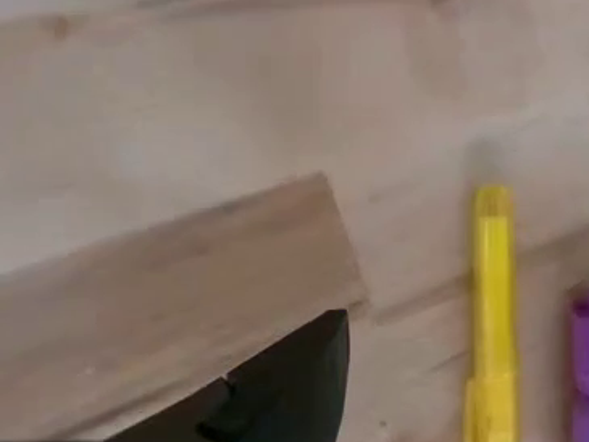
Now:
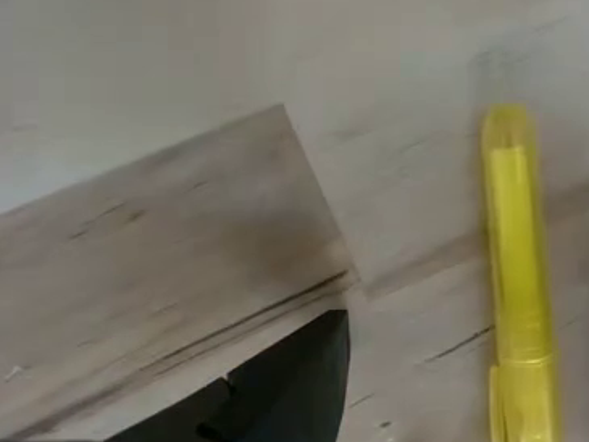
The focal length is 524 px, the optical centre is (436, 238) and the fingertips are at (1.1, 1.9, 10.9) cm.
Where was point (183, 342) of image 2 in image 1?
[229, 351]
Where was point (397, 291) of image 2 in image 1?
[399, 320]
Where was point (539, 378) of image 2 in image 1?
[506, 391]
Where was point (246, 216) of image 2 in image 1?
[288, 258]
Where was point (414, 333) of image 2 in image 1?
[410, 353]
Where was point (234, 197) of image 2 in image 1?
[280, 242]
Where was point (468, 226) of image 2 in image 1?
[458, 273]
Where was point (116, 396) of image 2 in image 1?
[170, 393]
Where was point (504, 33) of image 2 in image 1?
[493, 129]
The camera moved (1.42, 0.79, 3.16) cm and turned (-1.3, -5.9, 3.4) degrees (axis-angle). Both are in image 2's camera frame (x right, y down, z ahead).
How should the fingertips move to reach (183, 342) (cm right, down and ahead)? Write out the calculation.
In image 1: (229, 351)
Lens distortion: small
With the camera's turn undone = (229, 351) rotated by (1.3, 5.9, -3.4) degrees = (296, 345)
Parallax in x = 296 - 183 = 113 px
Pixels from centre = 296 - 436 = -140 px
Depth = (focal length * move right - pixels from centre * move ahead) / parallax = (524 * 1.42 - (-140) * 3.16) / 113 = (744.08 - (-442.4)) / 113 = 1186.48 / 113 = 10.5 cm
Right of the camera = (x - centre x) * depth / focal length = (183 - 436) * 10.5 / 524 = -5.1 cm
Down from the camera = (y - centre y) * depth / focal length = (342 - 238) * 10.5 / 524 = 2.1 cm
Offset = (right, down, depth) - fingertips = (-5.1, 2.1, 10.5) - (1.1, 1.9, 10.9) = (-6.2, 0.2, -0.4) cm
Between the fingers? no
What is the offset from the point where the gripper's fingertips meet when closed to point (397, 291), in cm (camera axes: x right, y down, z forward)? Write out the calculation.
In image 1: (399, 320)
Lens distortion: small
With the camera's turn undone = (399, 320) rotated by (1.3, 5.9, -3.4) degrees = (458, 308)
Parallax in x = 458 - 397 = 61 px
Pixels from centre = 458 - 436 = 22 px
Depth = (focal length * move right - pixels from centre * move ahead) / parallax = (524 * 1.42 - 22 * 3.16) / 61 = (744.08 - 69.52) / 61 = 674.56 / 61 = 11.1 cm
Right of the camera = (x - centre x) * depth / focal length = (397 - 436) * 11.1 / 524 = -0.8 cm
Down from the camera = (y - centre y) * depth / focal length = (291 - 238) * 11.1 / 524 = 1.1 cm
Offset = (right, down, depth) - fingertips = (-0.8, 1.1, 11.1) - (1.1, 1.9, 10.9) = (-1.9, -0.8, 0.2) cm
Between the fingers? yes
